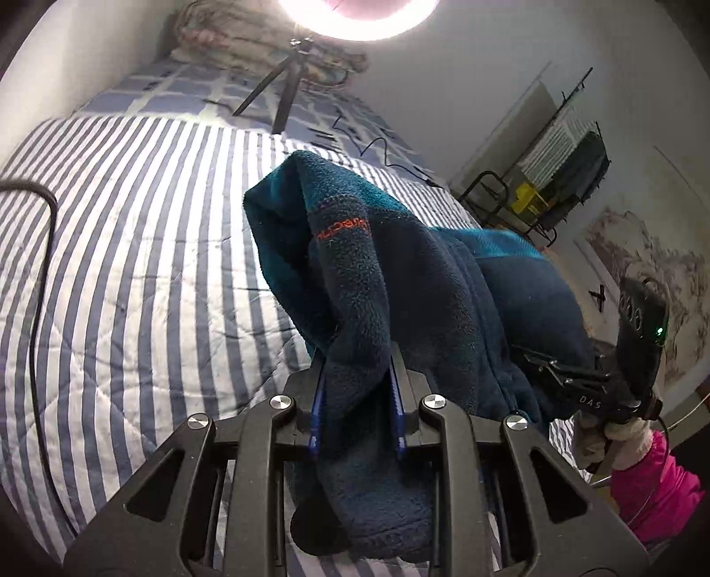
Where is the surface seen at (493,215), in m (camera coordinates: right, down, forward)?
(1.052, -0.512, 1.837)

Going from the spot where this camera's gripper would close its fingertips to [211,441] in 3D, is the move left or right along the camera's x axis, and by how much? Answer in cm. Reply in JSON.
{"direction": "left", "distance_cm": 4.0}

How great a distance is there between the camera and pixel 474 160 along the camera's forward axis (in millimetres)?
2054

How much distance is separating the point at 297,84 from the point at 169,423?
0.501 meters

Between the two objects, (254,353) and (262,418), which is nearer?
(262,418)

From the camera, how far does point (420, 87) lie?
1.418 metres

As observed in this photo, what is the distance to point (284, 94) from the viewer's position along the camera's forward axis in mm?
376

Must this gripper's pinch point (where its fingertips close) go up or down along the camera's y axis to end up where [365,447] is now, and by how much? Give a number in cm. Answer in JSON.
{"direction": "down", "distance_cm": 2.4}

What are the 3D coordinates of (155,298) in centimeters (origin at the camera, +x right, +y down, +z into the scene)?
(-15.0, 1.2, 16.5)

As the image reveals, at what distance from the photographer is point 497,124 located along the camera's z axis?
1.774 meters

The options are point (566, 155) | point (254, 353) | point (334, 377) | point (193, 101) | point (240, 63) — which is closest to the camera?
point (334, 377)

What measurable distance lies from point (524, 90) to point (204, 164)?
246.7cm

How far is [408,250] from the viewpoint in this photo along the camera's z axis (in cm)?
12.0

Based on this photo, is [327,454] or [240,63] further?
[240,63]

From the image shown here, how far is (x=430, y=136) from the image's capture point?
1776 millimetres

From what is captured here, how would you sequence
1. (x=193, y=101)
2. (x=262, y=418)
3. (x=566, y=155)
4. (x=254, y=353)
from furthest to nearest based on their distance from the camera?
(x=566, y=155)
(x=193, y=101)
(x=254, y=353)
(x=262, y=418)

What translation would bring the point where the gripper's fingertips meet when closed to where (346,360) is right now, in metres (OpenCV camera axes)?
(-0.003, -0.008, -0.038)

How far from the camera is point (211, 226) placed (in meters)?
0.235

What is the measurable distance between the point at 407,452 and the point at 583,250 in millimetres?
3803

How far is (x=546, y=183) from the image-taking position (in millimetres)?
1886

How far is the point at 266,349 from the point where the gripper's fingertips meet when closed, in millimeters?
92

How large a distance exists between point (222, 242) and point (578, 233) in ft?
12.473

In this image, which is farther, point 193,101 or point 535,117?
point 535,117

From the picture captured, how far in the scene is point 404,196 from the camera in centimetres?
53.5

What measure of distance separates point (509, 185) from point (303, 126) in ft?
6.703

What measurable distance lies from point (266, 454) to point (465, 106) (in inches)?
87.34

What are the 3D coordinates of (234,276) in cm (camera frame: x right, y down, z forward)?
(-10.3, -0.6, 21.7)
